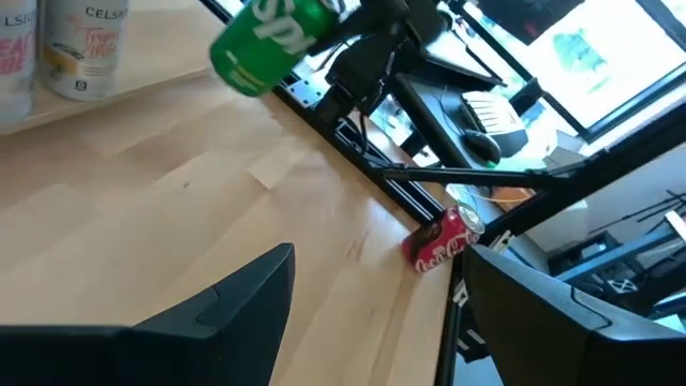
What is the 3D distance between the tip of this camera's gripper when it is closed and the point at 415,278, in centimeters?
46.5

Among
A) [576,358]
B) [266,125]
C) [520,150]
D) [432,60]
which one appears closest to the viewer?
[576,358]

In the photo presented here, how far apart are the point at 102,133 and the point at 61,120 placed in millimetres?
36

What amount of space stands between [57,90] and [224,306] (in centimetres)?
36.7

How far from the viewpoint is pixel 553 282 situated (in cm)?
7.6

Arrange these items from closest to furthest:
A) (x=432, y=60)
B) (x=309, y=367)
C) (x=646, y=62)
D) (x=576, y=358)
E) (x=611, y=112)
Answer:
1. (x=576, y=358)
2. (x=309, y=367)
3. (x=432, y=60)
4. (x=646, y=62)
5. (x=611, y=112)

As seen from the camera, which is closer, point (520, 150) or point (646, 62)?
point (520, 150)

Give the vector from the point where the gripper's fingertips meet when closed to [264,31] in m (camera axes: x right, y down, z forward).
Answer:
(-0.076, -0.153, 0.170)

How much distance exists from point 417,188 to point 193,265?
447 millimetres

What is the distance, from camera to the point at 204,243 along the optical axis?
373 millimetres

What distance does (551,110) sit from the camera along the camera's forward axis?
3.132 metres

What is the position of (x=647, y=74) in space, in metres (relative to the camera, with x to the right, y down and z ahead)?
(2.470, -1.001, 2.808)

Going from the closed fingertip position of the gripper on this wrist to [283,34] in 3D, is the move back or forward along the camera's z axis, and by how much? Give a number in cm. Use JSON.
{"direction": "forward", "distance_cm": 17.1}

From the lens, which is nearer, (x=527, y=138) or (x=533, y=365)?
(x=533, y=365)

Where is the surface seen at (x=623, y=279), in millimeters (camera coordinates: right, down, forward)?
(2063, 613, 2552)

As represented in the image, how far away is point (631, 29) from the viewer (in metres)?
2.707

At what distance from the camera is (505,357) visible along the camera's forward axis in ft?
0.272

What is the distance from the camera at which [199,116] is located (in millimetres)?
475

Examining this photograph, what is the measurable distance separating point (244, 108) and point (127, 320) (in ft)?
1.139

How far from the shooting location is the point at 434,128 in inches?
32.51

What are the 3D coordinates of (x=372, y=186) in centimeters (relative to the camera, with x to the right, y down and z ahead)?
(4.8, -2.0, 62.7)

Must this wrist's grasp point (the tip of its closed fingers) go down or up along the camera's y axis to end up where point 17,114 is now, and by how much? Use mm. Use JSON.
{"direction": "up", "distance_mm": 86}

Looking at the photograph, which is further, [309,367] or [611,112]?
[611,112]

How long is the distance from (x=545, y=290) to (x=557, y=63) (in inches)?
142.52

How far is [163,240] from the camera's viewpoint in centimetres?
34.9

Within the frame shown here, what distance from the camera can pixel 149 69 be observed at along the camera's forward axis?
407 millimetres

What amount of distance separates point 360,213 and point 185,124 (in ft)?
0.934
